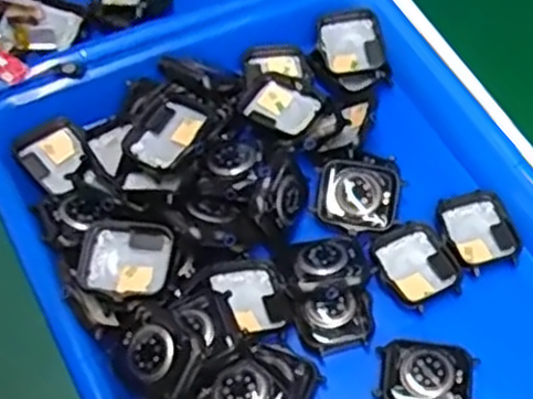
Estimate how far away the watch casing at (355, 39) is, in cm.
46.0
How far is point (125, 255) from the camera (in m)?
0.366
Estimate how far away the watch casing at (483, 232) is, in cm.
41.5
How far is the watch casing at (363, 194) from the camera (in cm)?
41.5
